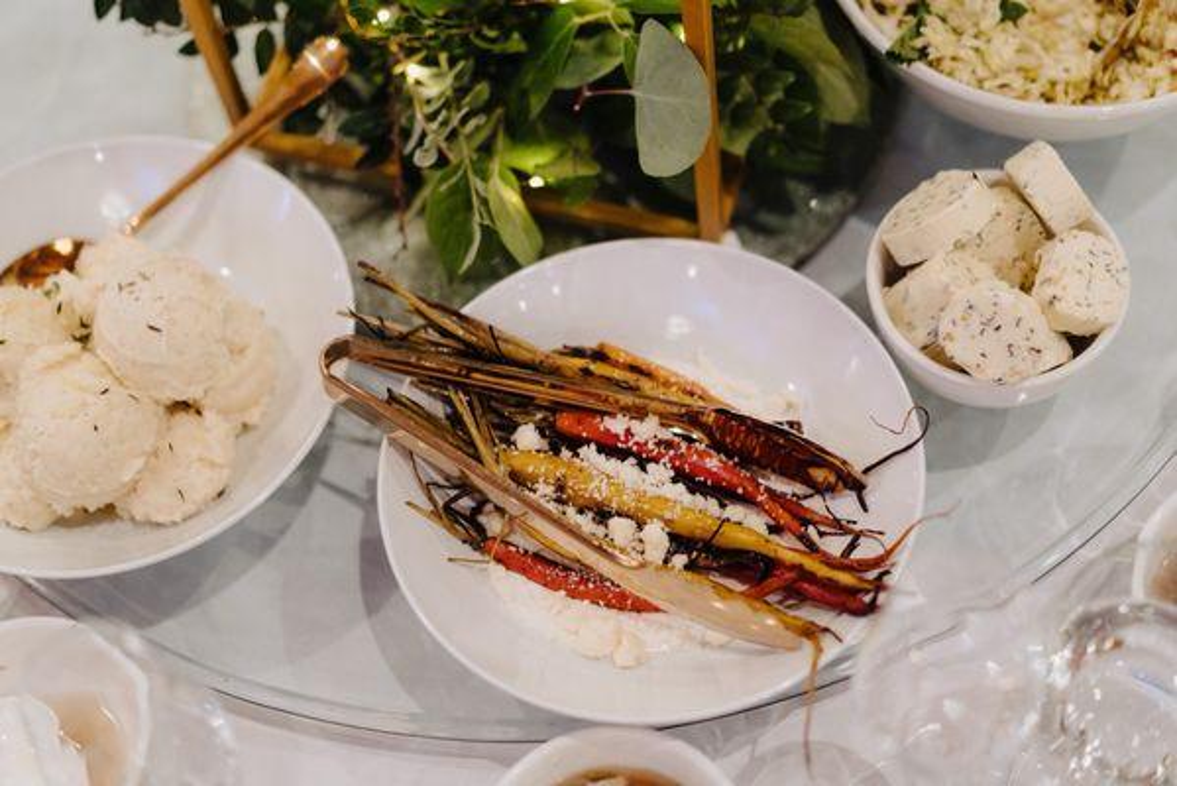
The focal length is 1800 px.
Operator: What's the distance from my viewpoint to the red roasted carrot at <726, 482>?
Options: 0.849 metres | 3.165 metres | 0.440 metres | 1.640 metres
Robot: 0.849 metres
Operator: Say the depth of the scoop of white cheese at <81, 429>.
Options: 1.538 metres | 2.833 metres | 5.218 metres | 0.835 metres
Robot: 0.835 metres
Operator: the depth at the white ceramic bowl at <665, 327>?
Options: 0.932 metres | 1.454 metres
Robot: 0.932 metres
